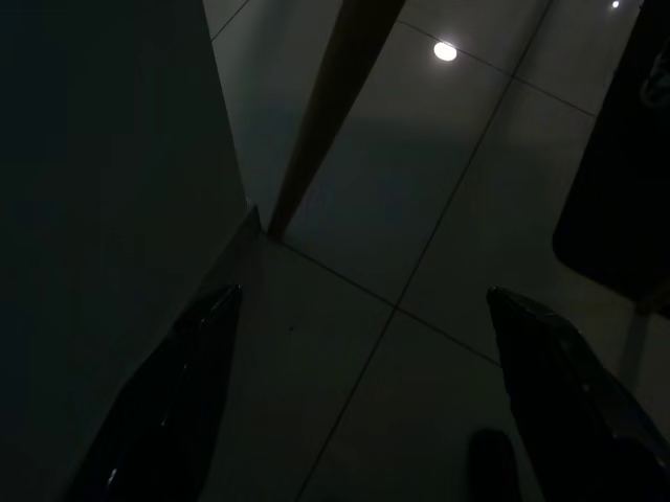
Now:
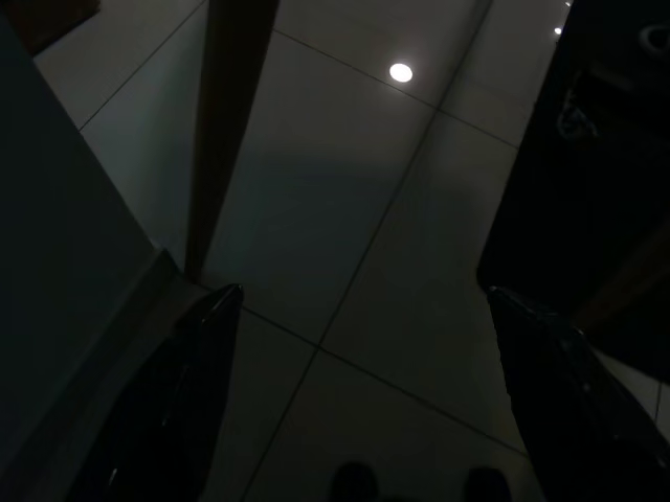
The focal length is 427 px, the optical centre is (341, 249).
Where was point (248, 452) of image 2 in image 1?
[331, 403]
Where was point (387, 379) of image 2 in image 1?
[464, 341]
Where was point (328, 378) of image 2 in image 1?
[406, 337]
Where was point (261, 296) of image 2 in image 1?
[340, 257]
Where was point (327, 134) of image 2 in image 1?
[401, 101]
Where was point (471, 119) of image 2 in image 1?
[548, 87]
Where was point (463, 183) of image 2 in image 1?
[539, 152]
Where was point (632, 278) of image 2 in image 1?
out of view
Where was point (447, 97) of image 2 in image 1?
[523, 64]
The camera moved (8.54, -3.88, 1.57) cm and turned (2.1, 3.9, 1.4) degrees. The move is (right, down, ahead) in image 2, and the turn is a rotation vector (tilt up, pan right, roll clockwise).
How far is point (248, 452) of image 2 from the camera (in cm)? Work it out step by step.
Same point in image 1: (331, 403)
Lens distortion: small
Without the rotation = (331, 403) rotated by (-2.1, -3.9, -1.4) degrees = (306, 422)
Parallax in x = 306 - 248 = 58 px
Pixels from centre = 306 - 341 = -35 px
Depth = (focal length · move right - pixels from centre · move ahead) / parallax = (427 · 8.54 - (-35) · 1.57) / 58 = (3646.58 - (-54.95)) / 58 = 3701.53 / 58 = 63.8 cm
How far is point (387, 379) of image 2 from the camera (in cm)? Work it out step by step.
Same point in image 1: (464, 341)
Lens distortion: small
Without the rotation = (464, 341) rotated by (-2.1, -3.9, -1.4) degrees = (436, 353)
Parallax in x = 436 - 387 = 49 px
Pixels from centre = 436 - 341 = 95 px
Depth = (focal length · move right - pixels from centre · move ahead) / parallax = (427 · 8.54 - 95 · 1.57) / 49 = (3646.58 - 149.15) / 49 = 3497.43 / 49 = 71.4 cm
